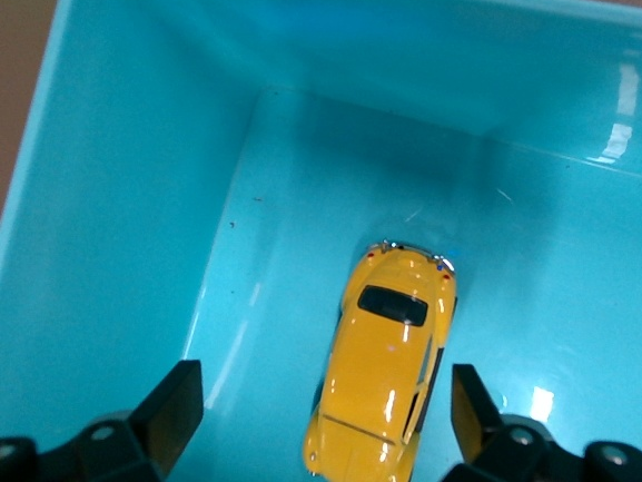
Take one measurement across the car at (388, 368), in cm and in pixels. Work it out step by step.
Actual span ≈ 4.2 cm
Endpoints: (330, 353), (433, 380)
Span in pixels = √((433 − 330)² + (380 − 353)²) = 106 px
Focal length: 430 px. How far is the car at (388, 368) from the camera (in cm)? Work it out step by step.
Depth = focal length × actual span / span in pixels = 430 × 4.2 / 106 = 17.0 cm
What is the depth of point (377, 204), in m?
0.199
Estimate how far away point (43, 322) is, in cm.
14.1
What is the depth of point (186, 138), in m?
0.180
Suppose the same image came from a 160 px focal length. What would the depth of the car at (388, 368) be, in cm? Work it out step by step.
Depth = focal length × actual span / span in pixels = 160 × 4.2 / 106 = 6.3 cm
